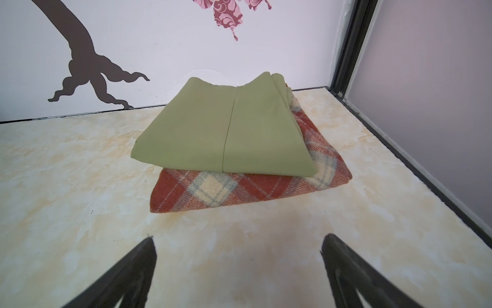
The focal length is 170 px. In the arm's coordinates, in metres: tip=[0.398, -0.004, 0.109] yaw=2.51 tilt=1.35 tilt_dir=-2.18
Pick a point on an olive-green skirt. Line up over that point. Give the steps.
Olive-green skirt: at (213, 133)
Spot straight below the gripper: (249, 300)
Offset right in the image ~ -0.041 m
Offset up in the image ~ 0.150 m
Image right, in the arm's axes = (cos(yaw), sin(yaw)) = (cos(2.51), sin(2.51)) = (-0.807, 0.590)
Image up, in the arm's axes = (-sin(yaw), cos(yaw)) = (-0.590, -0.807)
Move = offset right * image right + offset up * image up = -0.041 * (-0.807, 0.590) + 0.150 * (-0.590, -0.807) = (-0.055, -0.145) m
New position = tip + move = (0.398, -0.004) + (-0.055, -0.145) = (0.343, -0.149) m
Length of the move = sqrt((-0.055)**2 + (-0.145)**2) = 0.155 m
Already lined up (within 0.02 m)? 0.155 >= 0.02, so no
